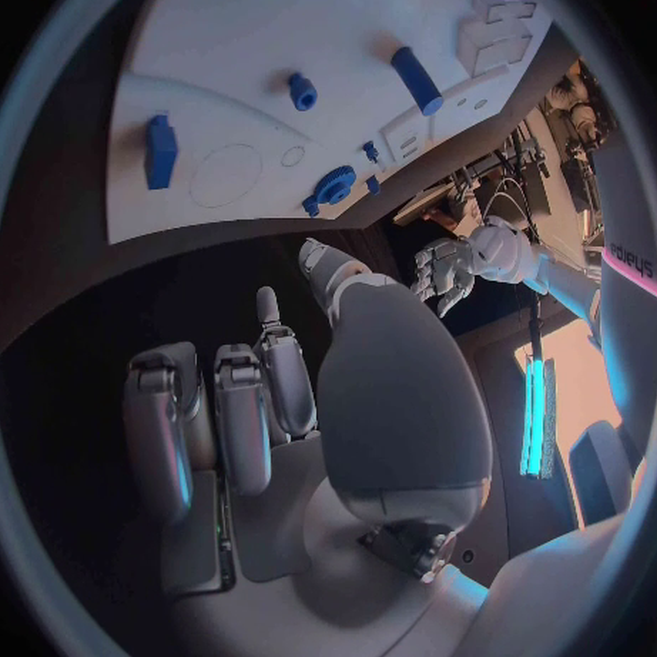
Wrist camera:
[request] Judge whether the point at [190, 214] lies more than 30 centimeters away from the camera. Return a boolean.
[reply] false
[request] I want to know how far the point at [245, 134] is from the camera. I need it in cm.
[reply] 10.1 centimeters
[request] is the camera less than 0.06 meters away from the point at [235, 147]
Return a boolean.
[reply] false
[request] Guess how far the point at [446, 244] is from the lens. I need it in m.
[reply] 0.342 meters
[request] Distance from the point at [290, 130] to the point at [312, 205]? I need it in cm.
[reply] 13.0 centimeters
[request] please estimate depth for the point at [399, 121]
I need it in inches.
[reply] 6.1 inches
